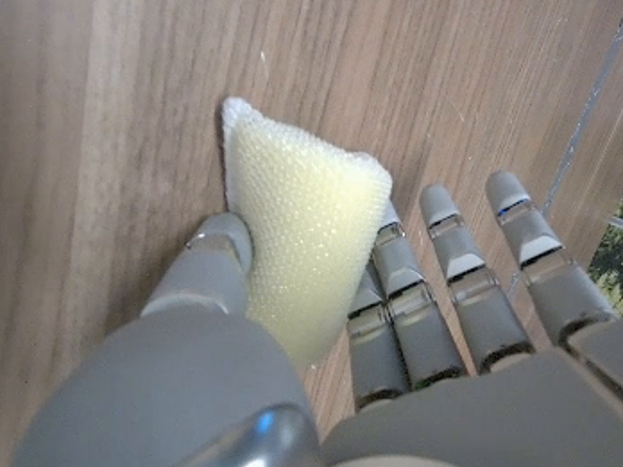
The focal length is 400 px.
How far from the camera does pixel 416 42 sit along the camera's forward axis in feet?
0.602

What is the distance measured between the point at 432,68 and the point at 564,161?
8.54 inches

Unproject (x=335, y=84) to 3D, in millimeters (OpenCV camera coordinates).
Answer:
(11, -54, 167)

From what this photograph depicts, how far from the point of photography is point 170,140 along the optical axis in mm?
139

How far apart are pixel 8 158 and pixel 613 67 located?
41.4cm

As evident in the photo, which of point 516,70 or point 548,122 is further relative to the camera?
point 548,122

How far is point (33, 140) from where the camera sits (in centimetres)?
11.9

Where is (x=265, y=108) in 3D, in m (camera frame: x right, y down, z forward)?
(-0.015, -0.041, 0.153)

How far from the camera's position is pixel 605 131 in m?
0.372

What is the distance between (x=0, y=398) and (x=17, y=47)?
0.308ft

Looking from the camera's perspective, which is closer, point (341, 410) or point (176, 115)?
point (176, 115)

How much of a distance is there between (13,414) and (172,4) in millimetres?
126

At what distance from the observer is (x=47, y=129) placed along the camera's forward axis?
0.394 feet

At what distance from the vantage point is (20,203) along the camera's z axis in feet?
0.401

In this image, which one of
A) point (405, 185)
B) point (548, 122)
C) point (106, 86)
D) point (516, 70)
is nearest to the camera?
point (106, 86)

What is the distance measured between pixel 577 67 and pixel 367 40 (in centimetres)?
21.6

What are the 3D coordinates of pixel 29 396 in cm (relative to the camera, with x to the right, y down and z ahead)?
(-8.9, 4.9, 14.0)

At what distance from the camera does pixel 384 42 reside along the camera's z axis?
0.569ft

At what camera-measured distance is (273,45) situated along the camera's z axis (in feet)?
0.483

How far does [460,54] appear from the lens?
0.670 ft

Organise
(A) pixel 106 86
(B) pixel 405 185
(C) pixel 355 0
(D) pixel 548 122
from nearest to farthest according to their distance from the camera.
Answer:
1. (A) pixel 106 86
2. (C) pixel 355 0
3. (B) pixel 405 185
4. (D) pixel 548 122

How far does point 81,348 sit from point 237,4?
11.5 cm

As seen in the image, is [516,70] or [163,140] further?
[516,70]
